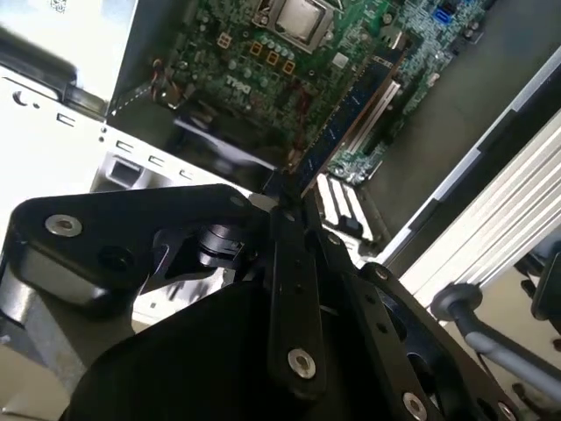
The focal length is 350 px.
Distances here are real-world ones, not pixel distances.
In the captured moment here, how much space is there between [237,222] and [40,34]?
199 millimetres

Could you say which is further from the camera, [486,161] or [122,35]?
[486,161]

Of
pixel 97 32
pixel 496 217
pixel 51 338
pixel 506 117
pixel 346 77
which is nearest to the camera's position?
pixel 51 338

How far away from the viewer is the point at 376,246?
0.307 metres

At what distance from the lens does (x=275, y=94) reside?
1.208ft

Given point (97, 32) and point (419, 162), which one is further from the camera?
point (419, 162)

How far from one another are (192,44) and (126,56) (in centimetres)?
13.6

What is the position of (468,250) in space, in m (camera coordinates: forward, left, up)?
(0.501, -0.275, -0.059)

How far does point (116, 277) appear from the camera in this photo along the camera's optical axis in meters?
0.066

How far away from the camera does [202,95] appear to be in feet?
1.018

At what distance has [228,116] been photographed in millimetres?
304

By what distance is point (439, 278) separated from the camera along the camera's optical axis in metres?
0.528

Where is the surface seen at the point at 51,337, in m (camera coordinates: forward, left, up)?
(0.064, 0.042, -0.024)

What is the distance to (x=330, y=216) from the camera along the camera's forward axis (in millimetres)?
312

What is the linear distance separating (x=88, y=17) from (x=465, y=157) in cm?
26.2

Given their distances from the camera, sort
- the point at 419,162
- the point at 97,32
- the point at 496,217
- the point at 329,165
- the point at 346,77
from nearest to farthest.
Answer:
the point at 97,32 < the point at 419,162 < the point at 346,77 < the point at 329,165 < the point at 496,217

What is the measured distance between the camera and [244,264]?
4.34 inches

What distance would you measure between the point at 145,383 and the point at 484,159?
259 millimetres

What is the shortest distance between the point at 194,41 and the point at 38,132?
0.583ft

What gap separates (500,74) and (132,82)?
0.285 metres

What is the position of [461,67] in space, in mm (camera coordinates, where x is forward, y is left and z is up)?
(330, -175, 137)

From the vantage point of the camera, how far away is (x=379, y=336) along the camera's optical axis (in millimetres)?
76

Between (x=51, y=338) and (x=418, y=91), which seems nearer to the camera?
(x=51, y=338)
